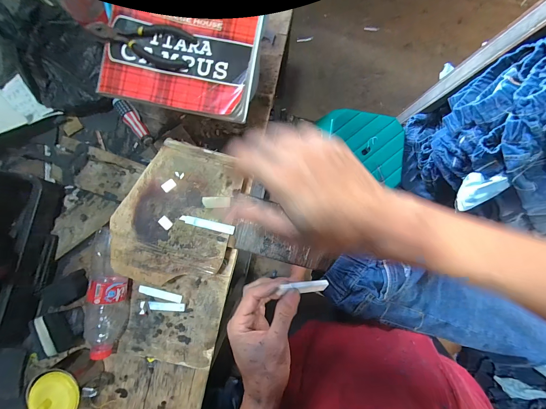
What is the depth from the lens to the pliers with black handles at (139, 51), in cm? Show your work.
Edge pixels: (87, 30), (188, 63)
Real size across the view ≈ 12.2 cm
Apparent size = √((188 − 87)² + (63 − 30)²) = 106 px
Focal length ≈ 250 px
Distance = focal length × real size ÷ apparent size = 250 × 12.2 ÷ 106 = 28.8 cm
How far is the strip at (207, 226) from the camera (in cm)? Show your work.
Edge pixels: (179, 217), (234, 231)
Real size across the view ≈ 9.5 cm
Apparent size = √((234 − 179)² + (231 − 217)²) = 57 px
Distance = focal length × real size ÷ apparent size = 250 × 9.5 ÷ 57 = 41.7 cm
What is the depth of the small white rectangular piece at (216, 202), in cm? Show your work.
Edge pixels: (201, 202), (230, 202)
Real size across the view ≈ 5.0 cm
Apparent size = 230 − 201 = 29 px
Distance = focal length × real size ÷ apparent size = 250 × 5.0 ÷ 29 = 43.1 cm
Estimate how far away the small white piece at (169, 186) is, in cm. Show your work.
Edge pixels: (163, 190), (174, 181)
Real size across the view ≈ 2.5 cm
Apparent size = √((174 − 163)² + (190 − 181)²) = 14 px
Distance = focal length × real size ÷ apparent size = 250 × 2.5 ÷ 14 = 44.6 cm
